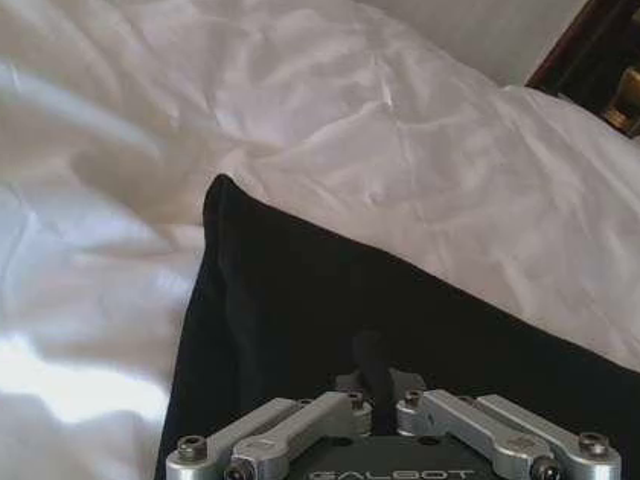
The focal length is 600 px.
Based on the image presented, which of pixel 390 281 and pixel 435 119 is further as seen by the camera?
pixel 435 119

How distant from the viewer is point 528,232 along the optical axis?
0.675 metres

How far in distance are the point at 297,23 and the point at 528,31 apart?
313.9 cm

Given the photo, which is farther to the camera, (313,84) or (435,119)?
(435,119)

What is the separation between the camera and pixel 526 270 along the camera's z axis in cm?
58.6

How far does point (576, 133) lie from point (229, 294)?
1.393m

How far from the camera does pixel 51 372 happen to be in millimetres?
234

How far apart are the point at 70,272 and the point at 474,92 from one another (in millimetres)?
1119

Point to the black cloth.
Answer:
(460, 348)

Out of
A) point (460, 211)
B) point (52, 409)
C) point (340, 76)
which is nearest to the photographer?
point (52, 409)

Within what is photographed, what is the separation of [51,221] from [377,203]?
12.12 inches

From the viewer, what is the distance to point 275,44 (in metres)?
0.746

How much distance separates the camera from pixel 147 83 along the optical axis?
0.465 metres

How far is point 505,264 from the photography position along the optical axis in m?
0.571

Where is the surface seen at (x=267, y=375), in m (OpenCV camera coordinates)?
(-0.023, 0.062, 0.273)

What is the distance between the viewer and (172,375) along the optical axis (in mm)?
257

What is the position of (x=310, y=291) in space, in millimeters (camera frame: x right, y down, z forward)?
(-5, 30, 343)

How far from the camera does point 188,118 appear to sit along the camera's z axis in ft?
1.573
